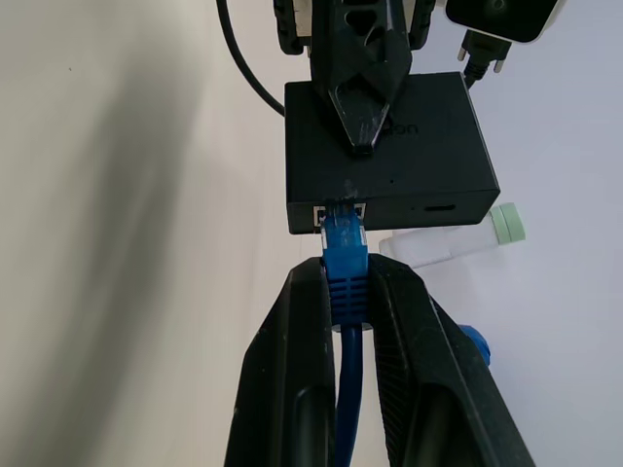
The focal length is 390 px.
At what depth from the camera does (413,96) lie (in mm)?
109

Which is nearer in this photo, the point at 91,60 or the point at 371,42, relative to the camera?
the point at 371,42

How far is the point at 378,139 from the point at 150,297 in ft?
0.421

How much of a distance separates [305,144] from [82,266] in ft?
0.331

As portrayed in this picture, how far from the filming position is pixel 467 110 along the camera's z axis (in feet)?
0.348

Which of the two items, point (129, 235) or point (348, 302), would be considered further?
point (129, 235)

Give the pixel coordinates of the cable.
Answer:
[345,269]

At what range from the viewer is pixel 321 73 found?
0.108 meters

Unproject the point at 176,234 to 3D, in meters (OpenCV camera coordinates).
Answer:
(-0.069, 0.001, 0.203)

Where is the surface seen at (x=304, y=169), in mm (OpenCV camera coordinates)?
(-1, -17, 101)

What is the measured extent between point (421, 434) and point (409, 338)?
0.015 m

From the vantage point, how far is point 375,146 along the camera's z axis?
10.2 cm

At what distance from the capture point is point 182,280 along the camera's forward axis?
0.200m

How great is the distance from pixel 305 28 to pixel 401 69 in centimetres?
6.3

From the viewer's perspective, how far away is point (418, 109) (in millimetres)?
108

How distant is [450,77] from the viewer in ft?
0.371

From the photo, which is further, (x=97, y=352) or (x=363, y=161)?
(x=97, y=352)

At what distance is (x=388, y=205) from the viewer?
0.101 m
